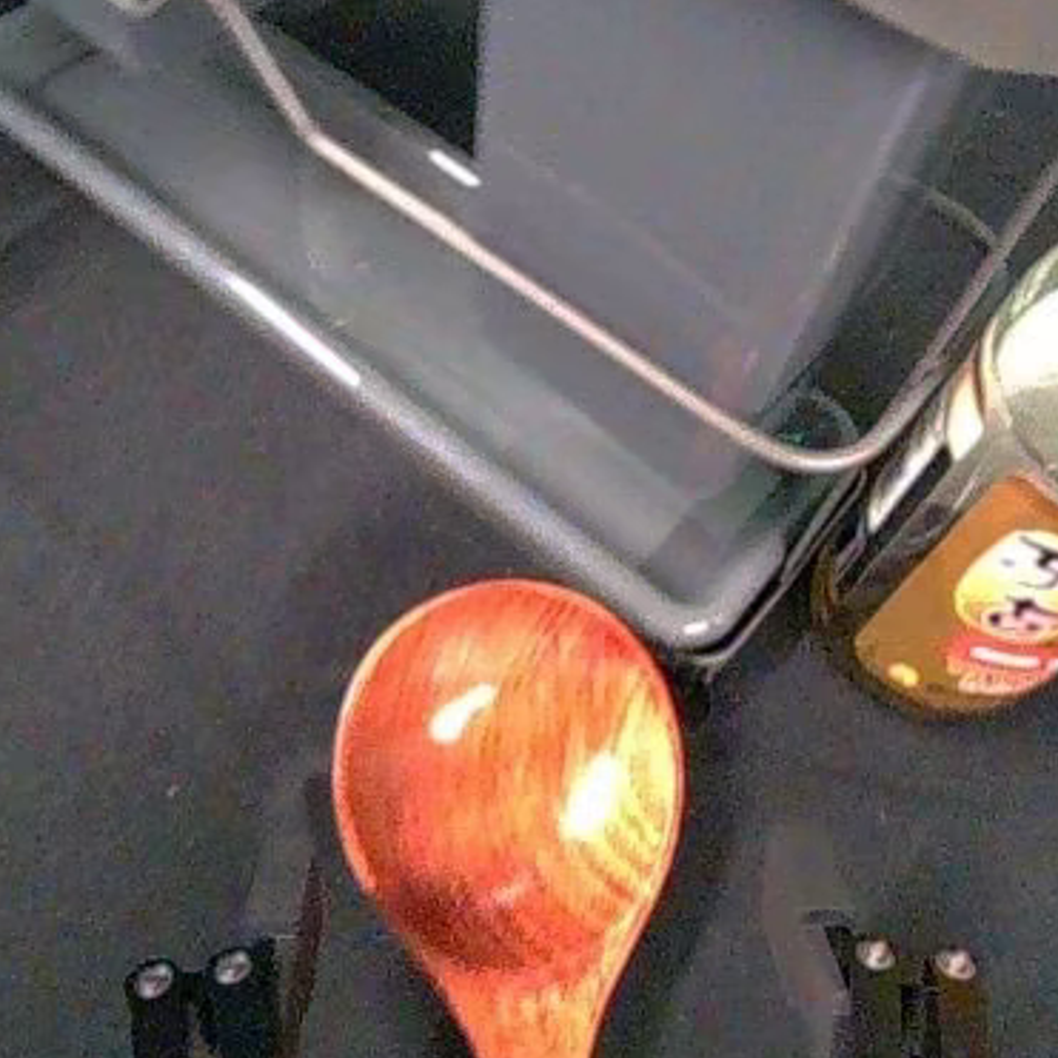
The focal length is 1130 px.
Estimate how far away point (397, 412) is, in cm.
22.9
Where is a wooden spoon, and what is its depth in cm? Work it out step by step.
Position in the image: (511, 768)
Edge pixels: (337, 839), (680, 839)
Span in pixels = 680 - 337 = 343 px
Real span ≈ 5.7 cm
Distance = focal length * real span / span in pixels = 1130 * 5.7 / 343 = 18.8 cm
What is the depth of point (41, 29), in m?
0.266
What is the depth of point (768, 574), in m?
0.218
